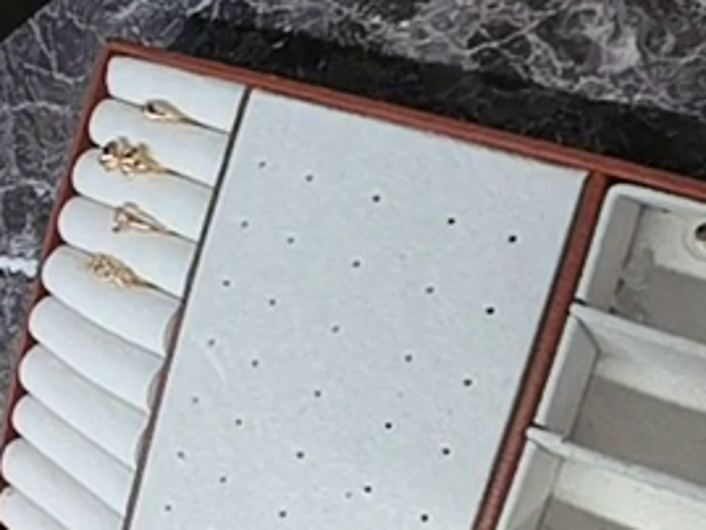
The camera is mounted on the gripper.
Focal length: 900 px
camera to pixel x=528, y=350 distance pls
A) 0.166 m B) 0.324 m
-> A
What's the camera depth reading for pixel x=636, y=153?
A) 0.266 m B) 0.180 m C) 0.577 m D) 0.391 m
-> B
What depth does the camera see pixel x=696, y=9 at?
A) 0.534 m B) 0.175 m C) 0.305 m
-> B
